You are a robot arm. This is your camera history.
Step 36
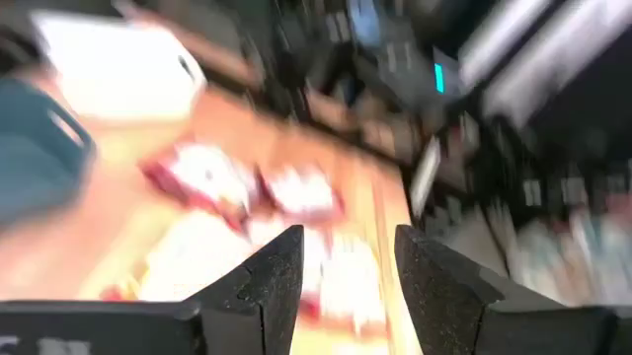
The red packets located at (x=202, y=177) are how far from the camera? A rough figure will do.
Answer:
44 cm
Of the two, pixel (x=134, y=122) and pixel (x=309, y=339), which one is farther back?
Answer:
pixel (x=134, y=122)
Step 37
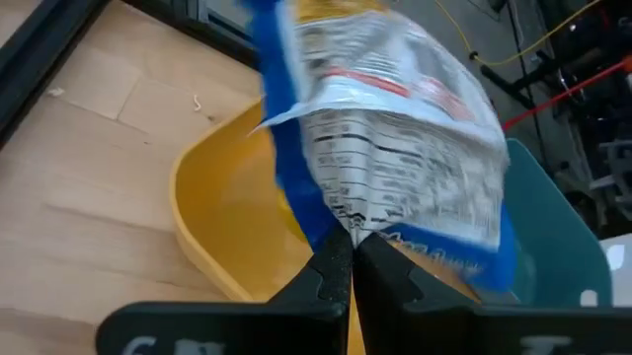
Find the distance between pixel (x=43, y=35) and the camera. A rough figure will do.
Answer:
20 cm
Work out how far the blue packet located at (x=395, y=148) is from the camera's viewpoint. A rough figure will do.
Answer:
11 cm
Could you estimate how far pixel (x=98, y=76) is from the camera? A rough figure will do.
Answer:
22 cm
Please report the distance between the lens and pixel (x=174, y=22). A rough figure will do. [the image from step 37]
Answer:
26 cm
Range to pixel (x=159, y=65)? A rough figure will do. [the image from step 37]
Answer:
24 cm
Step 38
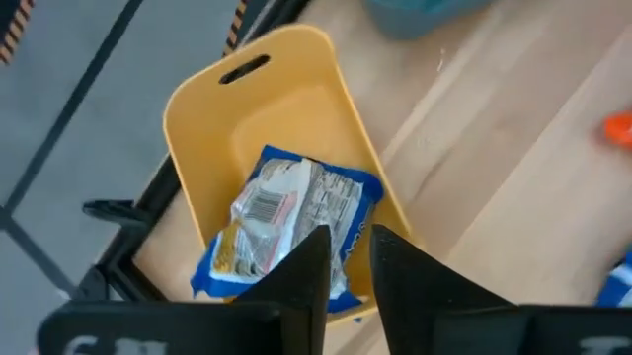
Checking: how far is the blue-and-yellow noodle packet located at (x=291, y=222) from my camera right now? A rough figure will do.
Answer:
21 cm
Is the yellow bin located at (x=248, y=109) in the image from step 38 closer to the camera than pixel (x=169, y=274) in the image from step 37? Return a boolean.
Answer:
false
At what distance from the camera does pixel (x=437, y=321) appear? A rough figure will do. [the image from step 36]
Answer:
8 cm
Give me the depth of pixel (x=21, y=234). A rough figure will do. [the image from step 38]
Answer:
127 cm
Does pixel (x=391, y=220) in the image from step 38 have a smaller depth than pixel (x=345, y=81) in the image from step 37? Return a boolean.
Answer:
false
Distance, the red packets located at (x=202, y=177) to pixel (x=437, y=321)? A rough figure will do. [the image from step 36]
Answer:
41 cm
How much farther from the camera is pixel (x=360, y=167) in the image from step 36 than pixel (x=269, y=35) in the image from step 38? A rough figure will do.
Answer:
49 cm
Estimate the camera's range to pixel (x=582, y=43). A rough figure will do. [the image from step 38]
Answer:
25 cm
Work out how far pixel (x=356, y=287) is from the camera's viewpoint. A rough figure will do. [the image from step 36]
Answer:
48 cm
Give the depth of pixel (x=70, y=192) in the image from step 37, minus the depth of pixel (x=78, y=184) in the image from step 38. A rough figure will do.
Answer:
-101 cm
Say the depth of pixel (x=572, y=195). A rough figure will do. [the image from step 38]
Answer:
24 cm
